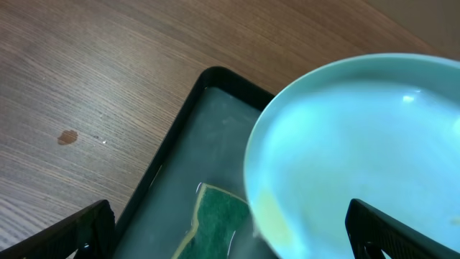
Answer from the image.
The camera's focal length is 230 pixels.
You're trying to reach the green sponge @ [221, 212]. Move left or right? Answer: Left
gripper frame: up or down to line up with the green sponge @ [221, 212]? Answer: Down
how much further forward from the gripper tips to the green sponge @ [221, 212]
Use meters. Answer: 0.126 m
